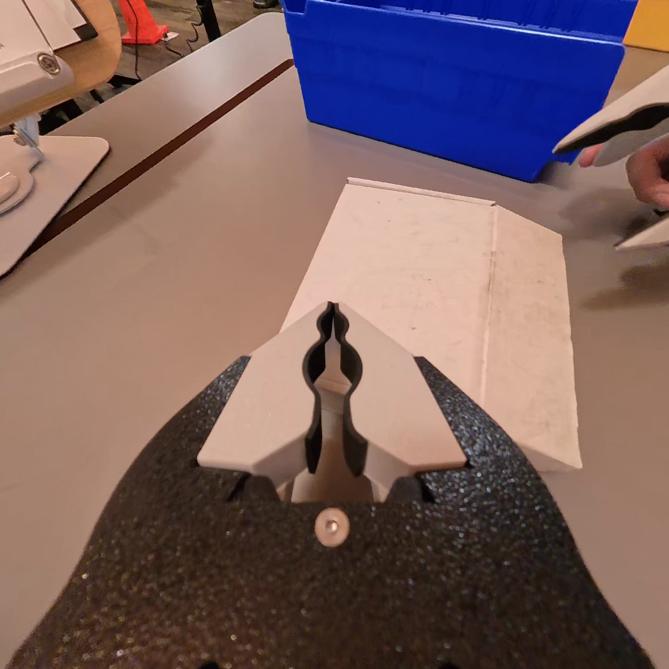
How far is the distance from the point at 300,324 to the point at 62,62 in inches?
11.29

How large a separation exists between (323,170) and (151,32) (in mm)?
3359

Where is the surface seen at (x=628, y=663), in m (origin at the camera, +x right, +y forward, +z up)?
(0.041, 0.040, -0.046)

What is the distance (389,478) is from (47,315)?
29.5 centimetres

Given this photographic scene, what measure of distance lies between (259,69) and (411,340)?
1.655 ft

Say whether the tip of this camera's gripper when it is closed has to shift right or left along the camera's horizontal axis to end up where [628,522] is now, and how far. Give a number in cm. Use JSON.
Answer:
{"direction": "right", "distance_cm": 15.5}

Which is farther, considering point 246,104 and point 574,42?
point 246,104

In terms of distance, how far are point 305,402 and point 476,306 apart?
116 millimetres

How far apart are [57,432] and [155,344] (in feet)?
0.26

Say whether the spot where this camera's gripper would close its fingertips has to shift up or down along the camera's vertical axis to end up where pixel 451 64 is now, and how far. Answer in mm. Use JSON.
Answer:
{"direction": "up", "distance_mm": 207}

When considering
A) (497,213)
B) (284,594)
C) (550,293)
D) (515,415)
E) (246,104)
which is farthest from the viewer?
(246,104)

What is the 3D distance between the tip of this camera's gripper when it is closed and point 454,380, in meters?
0.07

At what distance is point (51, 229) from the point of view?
275 mm

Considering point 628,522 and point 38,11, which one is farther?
point 38,11

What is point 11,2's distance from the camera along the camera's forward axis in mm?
189

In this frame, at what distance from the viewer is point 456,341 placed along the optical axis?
142 mm

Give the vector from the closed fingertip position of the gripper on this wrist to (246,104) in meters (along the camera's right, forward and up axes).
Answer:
(-0.117, 0.218, 0.289)

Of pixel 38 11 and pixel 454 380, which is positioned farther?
pixel 38 11

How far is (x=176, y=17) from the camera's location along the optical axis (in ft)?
8.41

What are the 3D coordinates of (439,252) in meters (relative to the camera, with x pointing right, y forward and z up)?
(0.063, 0.168, 0.049)

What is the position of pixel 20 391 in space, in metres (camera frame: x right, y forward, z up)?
(-0.220, 0.197, -0.040)

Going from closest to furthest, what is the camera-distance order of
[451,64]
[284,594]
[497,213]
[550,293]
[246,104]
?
[284,594]
[550,293]
[497,213]
[451,64]
[246,104]

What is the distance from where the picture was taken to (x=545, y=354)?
0.472ft

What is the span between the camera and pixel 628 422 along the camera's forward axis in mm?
171

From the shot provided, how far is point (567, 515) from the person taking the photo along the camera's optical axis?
0.15m

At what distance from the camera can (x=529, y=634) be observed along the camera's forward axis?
0.128ft

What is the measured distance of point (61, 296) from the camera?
0.768 ft
